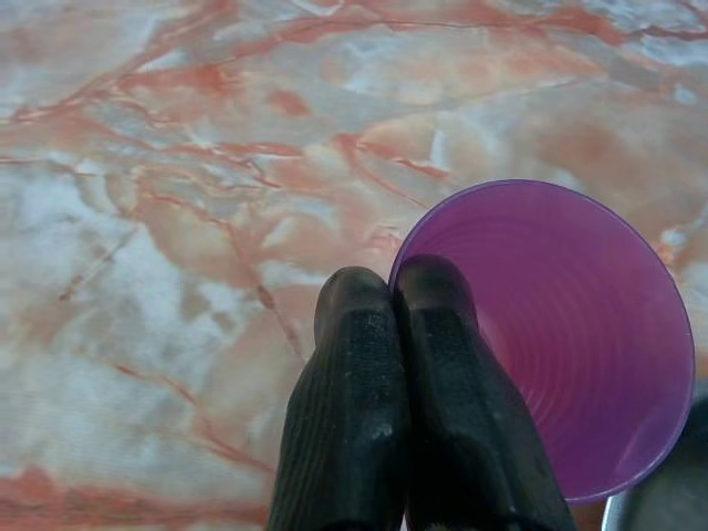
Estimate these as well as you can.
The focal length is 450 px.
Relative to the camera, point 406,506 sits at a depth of 6.7 centimetres.
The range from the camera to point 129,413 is 16.4 centimetres.
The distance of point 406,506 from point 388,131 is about 22.7 centimetres.
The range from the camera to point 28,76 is 25.6 centimetres.
